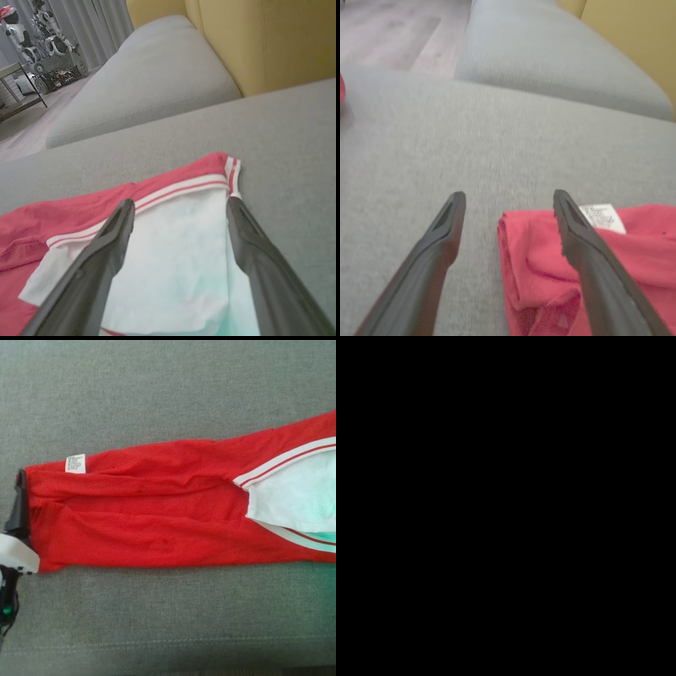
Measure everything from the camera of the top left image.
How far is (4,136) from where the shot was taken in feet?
6.96

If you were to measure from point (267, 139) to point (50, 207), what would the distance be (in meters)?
0.24

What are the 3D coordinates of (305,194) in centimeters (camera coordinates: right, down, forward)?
(11.5, 2.2, 18.6)

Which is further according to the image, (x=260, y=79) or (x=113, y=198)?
(x=260, y=79)

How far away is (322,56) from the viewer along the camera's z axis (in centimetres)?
45.2

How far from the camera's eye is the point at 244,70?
565 mm

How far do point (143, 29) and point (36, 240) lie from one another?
7.342 feet

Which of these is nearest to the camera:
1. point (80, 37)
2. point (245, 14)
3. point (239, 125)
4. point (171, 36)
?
point (239, 125)

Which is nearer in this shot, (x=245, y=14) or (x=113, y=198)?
(x=113, y=198)

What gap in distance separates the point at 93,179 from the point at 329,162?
10.31 inches

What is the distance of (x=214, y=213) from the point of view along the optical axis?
181 mm

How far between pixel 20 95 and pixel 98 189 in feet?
11.83

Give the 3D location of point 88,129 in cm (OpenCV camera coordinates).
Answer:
(-21.0, -9.9, 62.6)

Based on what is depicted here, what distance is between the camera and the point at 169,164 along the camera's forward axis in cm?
27.1

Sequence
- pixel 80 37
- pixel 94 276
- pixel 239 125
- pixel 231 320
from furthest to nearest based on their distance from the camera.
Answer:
pixel 80 37, pixel 239 125, pixel 231 320, pixel 94 276

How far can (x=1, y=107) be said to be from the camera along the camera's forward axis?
316.2 cm

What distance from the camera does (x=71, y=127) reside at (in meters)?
0.65

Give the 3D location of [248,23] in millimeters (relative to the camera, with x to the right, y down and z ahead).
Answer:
(163, -292, 477)

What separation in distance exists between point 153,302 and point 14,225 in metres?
0.18

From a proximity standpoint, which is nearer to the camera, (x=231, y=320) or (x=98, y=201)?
(x=231, y=320)

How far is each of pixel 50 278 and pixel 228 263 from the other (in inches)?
4.92

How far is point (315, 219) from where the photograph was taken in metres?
0.17

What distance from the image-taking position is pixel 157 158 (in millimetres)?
293
